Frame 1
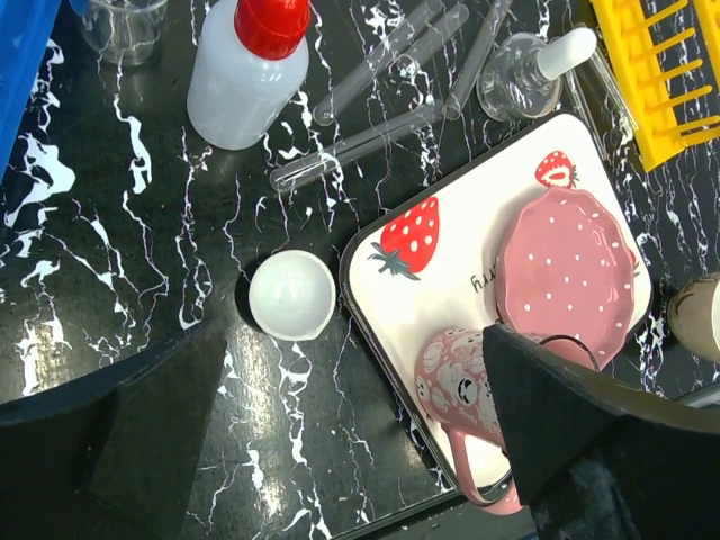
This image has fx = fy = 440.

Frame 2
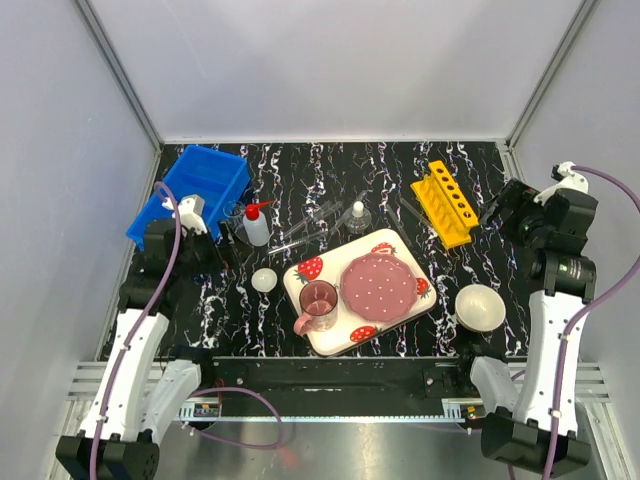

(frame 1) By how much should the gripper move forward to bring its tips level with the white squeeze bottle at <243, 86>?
around 5.7 in
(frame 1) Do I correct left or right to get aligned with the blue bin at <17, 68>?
left
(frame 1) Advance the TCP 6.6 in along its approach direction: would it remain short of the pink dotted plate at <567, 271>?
yep
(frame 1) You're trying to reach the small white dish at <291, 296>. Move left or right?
left
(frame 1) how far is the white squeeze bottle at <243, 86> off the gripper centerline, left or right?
left 2.4 in
